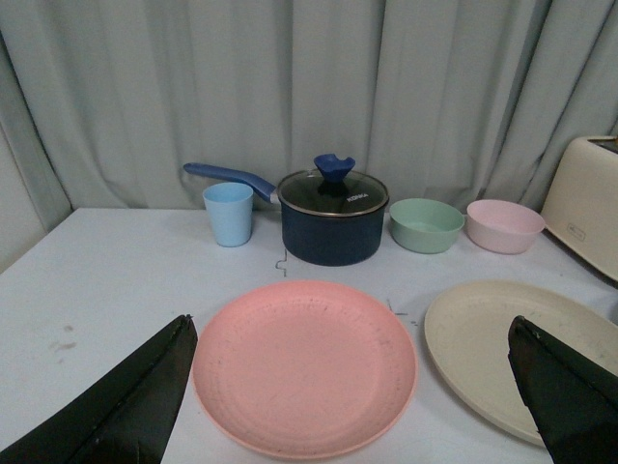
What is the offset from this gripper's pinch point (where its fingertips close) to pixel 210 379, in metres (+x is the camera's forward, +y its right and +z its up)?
(0.283, -0.107, -0.120)

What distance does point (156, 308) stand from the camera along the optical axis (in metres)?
0.490

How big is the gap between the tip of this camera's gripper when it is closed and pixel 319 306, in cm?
39.3

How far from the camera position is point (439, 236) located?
1.914 feet

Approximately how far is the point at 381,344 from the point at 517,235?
305mm

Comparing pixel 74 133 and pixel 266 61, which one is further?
pixel 74 133

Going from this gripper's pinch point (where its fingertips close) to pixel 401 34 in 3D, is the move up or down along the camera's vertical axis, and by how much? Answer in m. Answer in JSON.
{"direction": "up", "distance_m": 0.296}

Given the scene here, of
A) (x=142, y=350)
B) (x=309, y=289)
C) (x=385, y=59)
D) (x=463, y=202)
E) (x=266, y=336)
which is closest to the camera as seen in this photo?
(x=142, y=350)

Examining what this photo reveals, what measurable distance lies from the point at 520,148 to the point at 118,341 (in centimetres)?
65.4

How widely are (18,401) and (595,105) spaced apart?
2.730ft

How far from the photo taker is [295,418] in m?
0.359

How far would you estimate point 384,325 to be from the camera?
0.445 metres

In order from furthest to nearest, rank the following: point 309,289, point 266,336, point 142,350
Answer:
point 309,289 > point 266,336 > point 142,350

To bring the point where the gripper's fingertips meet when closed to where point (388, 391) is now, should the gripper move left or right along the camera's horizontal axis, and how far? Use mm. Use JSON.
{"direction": "right", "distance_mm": 70}

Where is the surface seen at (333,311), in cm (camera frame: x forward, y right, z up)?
(48.3, 3.1, -9.2)

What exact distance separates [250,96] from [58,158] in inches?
13.67

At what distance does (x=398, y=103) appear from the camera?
57.8 centimetres

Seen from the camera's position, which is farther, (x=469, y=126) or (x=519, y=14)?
(x=469, y=126)

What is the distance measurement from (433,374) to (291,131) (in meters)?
0.410

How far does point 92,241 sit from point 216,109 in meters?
0.294

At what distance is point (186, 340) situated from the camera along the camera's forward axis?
0.095 m

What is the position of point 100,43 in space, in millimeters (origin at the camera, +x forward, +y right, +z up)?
(539, -294, 275)

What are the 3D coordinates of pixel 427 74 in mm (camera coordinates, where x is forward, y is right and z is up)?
(552, 170, 234)

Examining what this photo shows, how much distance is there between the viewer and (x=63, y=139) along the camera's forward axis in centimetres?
61.9

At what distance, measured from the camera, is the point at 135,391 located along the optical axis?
0.238ft

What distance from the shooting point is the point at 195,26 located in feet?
1.706
